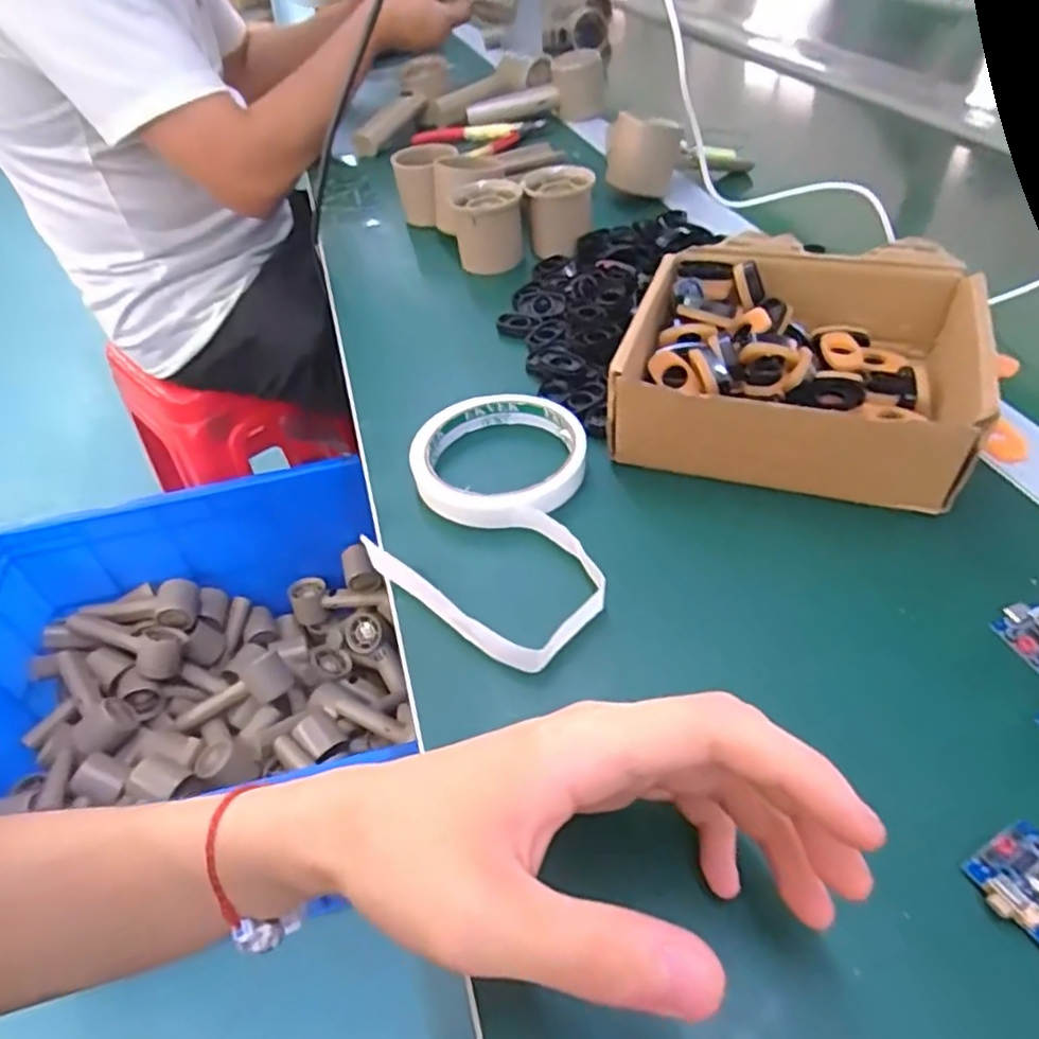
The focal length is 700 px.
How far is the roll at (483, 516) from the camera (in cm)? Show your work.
Edges: (521, 394), (521, 673)
True span ≈ 13.7 cm
Span in the image = 673 - 394 = 279 px
Depth = focal length × true span / span in the image = 700 × 13.7 / 279 = 34.4 cm
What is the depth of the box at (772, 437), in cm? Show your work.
Edges: (608, 374), (997, 374)
True span ≈ 20.5 cm
Span in the image = 997 - 608 = 389 px
Depth = focal length × true span / span in the image = 700 × 20.5 / 389 = 36.9 cm
